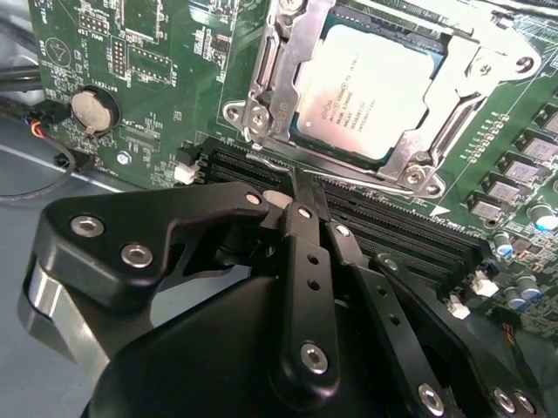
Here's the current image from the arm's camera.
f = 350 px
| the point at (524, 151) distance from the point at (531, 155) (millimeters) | 3 |
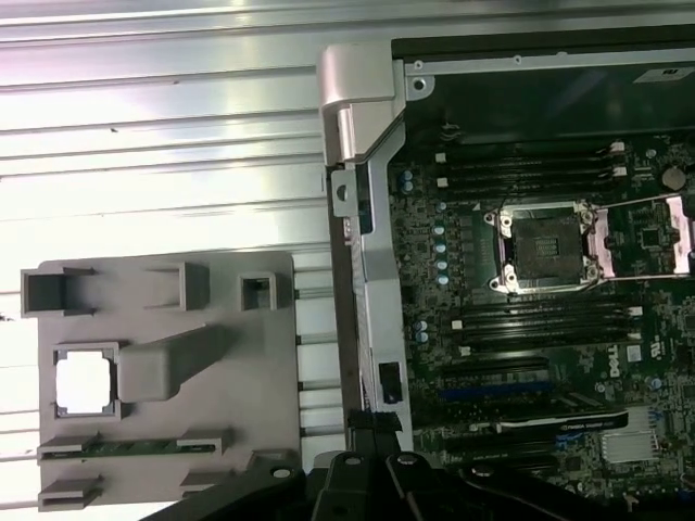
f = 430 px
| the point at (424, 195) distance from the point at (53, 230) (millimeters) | 322 |
